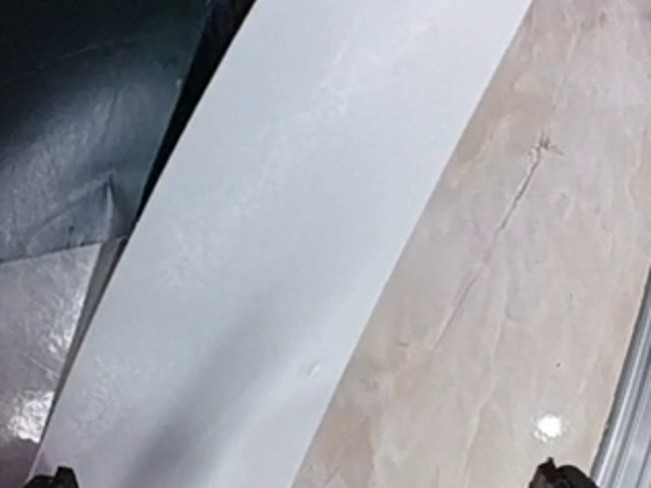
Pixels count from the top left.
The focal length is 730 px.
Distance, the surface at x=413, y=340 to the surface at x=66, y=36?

The segment joining the surface at x=413, y=340 and the surface at x=66, y=36 has a length of 0.097 meters.

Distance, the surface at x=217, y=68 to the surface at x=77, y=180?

The segment joining the surface at x=217, y=68 and the surface at x=77, y=180 has a length of 0.029 meters.

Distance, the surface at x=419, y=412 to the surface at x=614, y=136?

The segment joining the surface at x=419, y=412 and the surface at x=614, y=136 has a length of 0.125 meters.

